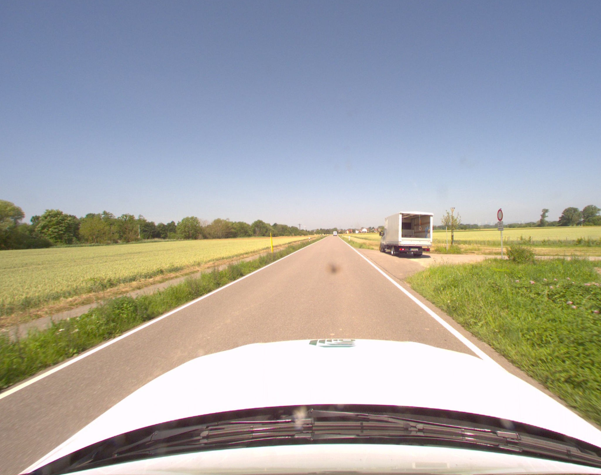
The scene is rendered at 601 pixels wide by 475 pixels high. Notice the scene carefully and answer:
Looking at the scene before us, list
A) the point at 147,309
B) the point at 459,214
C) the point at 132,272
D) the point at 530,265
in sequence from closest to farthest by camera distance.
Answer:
the point at 147,309 → the point at 530,265 → the point at 132,272 → the point at 459,214

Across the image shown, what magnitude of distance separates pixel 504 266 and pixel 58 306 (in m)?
15.4

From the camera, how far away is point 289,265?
1422cm

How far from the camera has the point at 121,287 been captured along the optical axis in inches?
468

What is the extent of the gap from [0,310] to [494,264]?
55.4ft

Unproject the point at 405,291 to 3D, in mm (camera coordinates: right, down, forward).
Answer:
(2720, 1365, 7100)

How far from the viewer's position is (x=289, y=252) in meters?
24.5

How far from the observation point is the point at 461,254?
1943 cm

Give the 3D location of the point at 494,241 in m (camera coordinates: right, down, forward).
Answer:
(24.90, 0.52, 34.04)

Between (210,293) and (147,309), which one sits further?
(210,293)

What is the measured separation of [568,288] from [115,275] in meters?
16.4

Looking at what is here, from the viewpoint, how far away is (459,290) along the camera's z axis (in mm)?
5543

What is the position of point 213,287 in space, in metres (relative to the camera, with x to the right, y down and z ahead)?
(-2.65, 1.53, 9.16)

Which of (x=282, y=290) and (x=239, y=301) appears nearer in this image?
(x=239, y=301)

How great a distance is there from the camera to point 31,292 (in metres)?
10.4

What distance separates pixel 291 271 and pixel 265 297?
4.76 meters

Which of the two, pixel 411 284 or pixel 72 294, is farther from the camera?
pixel 72 294

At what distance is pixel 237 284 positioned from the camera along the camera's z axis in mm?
9498

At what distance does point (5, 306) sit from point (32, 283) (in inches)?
180

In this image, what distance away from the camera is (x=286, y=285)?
8669mm

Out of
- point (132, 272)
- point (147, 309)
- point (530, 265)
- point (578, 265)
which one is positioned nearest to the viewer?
point (147, 309)

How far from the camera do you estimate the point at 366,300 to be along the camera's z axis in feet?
20.7

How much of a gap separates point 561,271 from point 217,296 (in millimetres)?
11832
